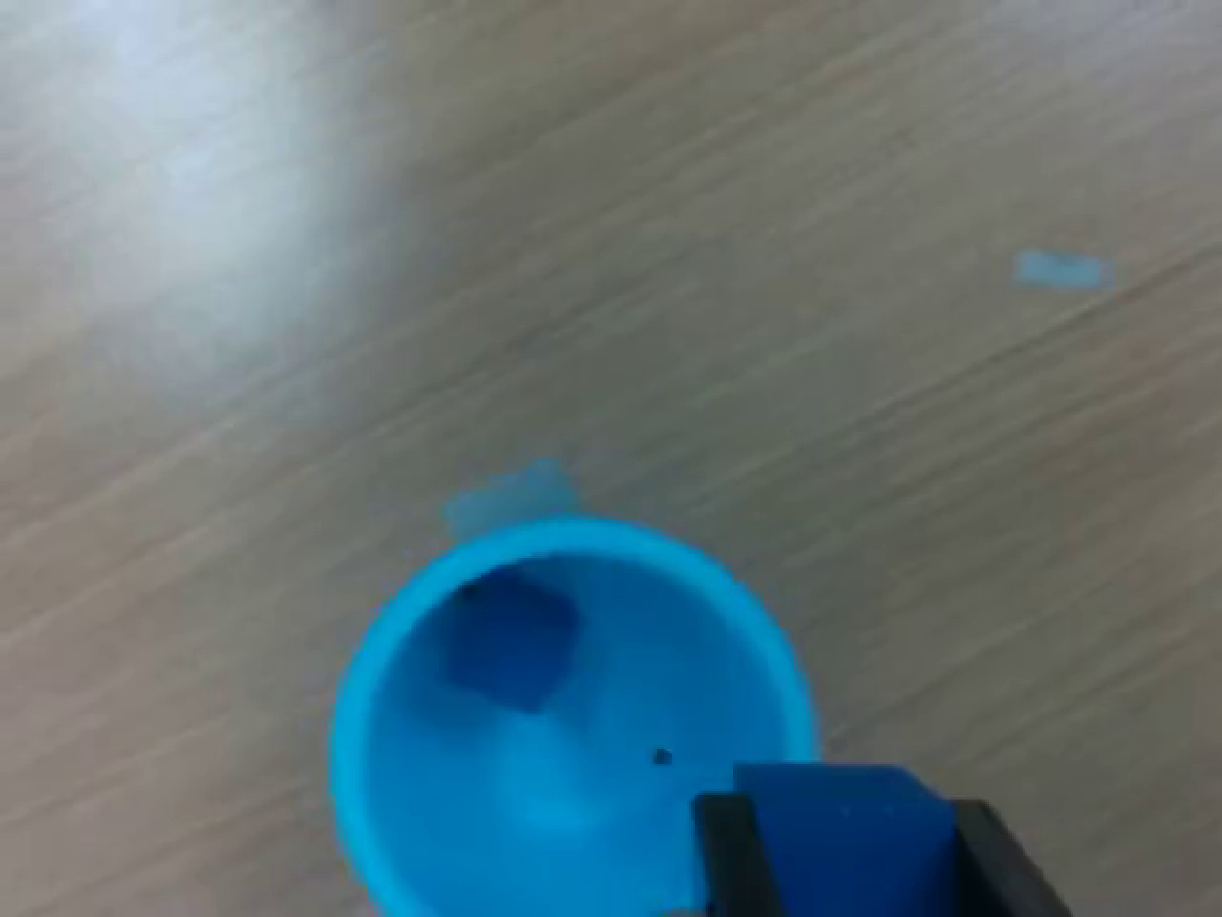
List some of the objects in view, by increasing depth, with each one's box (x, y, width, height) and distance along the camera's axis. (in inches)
1. blue bowl: [330, 518, 489, 399]; 11.4 in
2. blue tape piece: [443, 460, 136, 81]; 12.2 in
3. blue tape piece: [1014, 250, 101, 40]; 12.3 in

